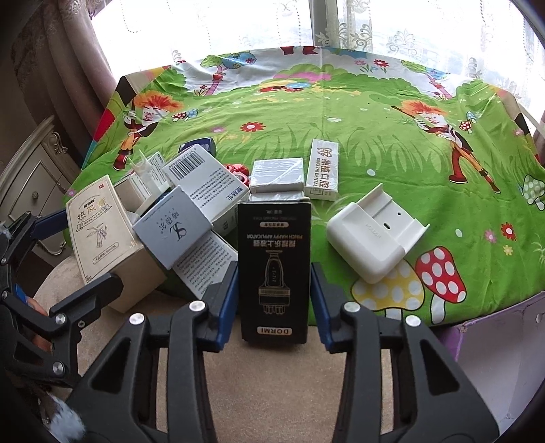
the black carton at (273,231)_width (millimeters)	37
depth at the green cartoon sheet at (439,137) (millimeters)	247
